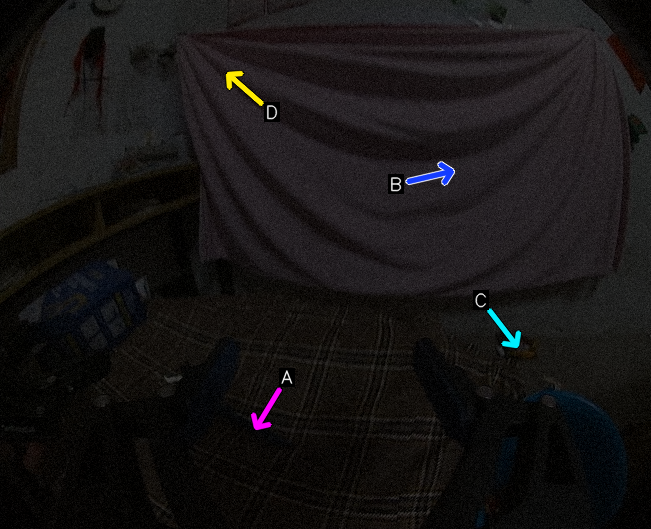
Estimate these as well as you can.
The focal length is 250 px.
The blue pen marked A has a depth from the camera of 0.17 metres.
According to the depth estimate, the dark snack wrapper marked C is 0.80 metres from the camera.
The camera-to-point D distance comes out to 0.67 metres.
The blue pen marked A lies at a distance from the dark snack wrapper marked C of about 1.09 metres.
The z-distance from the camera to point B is 0.66 metres.
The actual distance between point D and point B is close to 0.86 metres.
